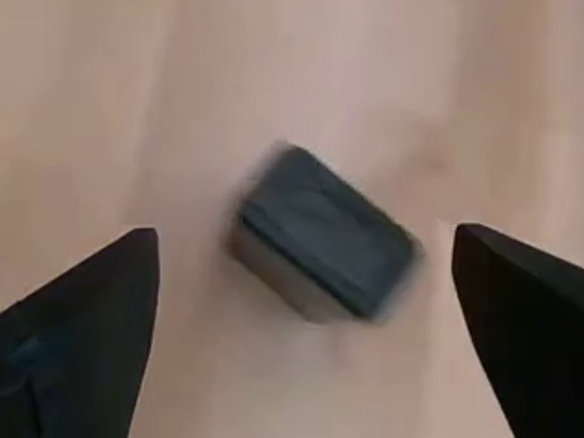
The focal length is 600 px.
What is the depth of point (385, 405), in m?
0.250
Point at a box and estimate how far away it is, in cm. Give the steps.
Position in the image: (327, 232)
Opposite edges: (248, 188), (391, 303)
Size in the image = √((391 − 248)² + (303 − 188)²) = 184 px
Real size ≈ 5.6 cm
Depth = focal length × real size / size in the image = 600 × 5.6 / 184 = 18.3 cm
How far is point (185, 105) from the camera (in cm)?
27.9
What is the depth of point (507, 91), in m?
0.295
